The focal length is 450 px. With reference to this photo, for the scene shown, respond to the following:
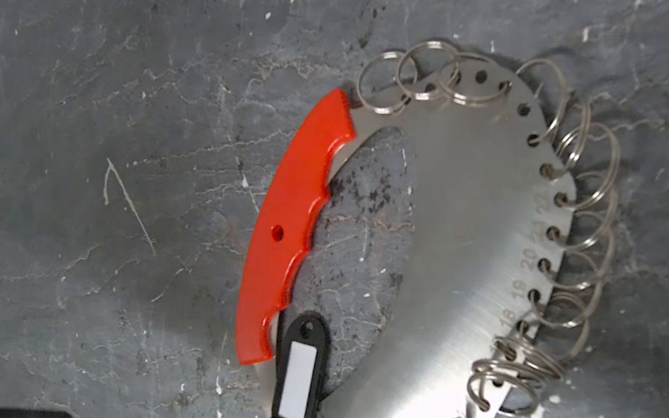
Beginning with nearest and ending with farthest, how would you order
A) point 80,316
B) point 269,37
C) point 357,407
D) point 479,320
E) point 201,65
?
1. point 479,320
2. point 357,407
3. point 269,37
4. point 201,65
5. point 80,316

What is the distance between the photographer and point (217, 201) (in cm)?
23.5

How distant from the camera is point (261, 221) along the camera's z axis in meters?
0.211

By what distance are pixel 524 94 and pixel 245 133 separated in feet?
0.428

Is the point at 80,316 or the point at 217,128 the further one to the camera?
the point at 80,316

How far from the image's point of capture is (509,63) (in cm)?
14.8

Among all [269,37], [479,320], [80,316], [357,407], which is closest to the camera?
[479,320]

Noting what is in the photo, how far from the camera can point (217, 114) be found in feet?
0.787

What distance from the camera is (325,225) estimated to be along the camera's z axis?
191 mm

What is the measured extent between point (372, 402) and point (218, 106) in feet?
0.494

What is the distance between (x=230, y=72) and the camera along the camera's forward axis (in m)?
0.237

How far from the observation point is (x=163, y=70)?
27.0cm

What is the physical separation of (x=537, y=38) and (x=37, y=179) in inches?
13.28

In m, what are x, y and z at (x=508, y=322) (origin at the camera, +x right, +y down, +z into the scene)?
(0.057, 0.035, 0.137)

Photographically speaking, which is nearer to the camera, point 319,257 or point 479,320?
point 479,320

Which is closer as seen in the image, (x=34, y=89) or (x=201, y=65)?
(x=201, y=65)

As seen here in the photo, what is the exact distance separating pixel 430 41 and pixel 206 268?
146 millimetres

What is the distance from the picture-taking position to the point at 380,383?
167 mm

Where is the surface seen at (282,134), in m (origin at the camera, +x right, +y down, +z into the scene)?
(-0.020, -0.029, 0.211)

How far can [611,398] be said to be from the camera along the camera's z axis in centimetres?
11.5

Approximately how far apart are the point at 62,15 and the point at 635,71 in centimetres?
34.2

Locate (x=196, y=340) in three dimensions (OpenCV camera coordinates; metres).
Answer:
(-0.067, 0.063, 0.238)

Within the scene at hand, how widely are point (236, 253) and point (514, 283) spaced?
0.134 metres
